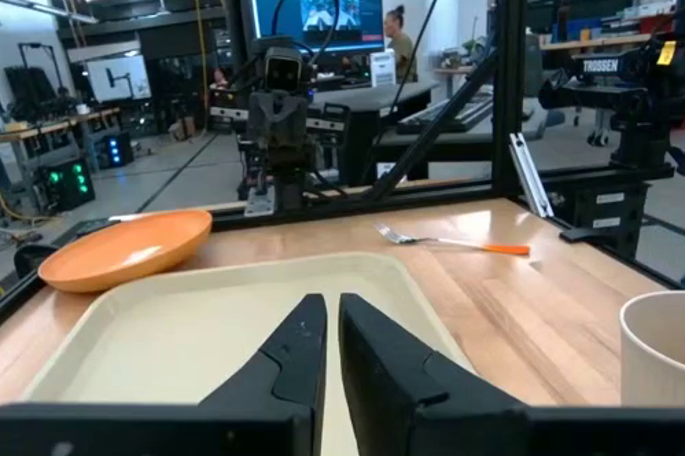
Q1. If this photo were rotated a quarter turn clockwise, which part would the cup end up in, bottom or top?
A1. Bottom.

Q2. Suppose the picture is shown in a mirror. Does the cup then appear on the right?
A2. No.

